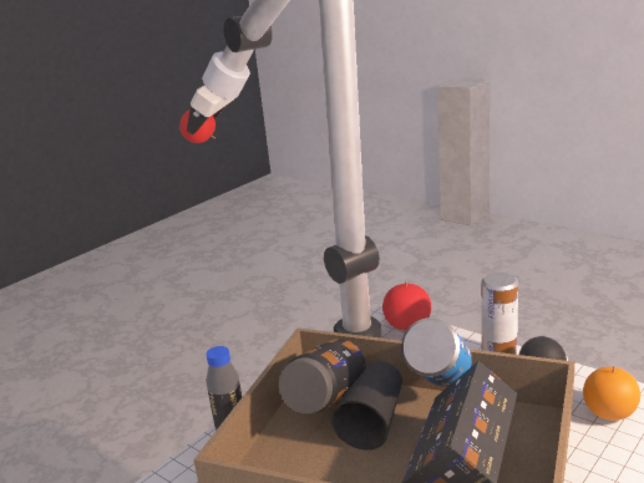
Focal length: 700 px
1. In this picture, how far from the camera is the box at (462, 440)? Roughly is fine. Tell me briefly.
I'd say 754 mm.
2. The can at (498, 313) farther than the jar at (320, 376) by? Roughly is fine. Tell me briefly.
140 mm farther.
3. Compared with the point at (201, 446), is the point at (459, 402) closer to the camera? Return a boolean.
True
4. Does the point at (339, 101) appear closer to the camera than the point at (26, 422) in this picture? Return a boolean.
True
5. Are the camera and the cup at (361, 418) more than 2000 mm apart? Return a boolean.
False
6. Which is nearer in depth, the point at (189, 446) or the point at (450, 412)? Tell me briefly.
That's the point at (450, 412).
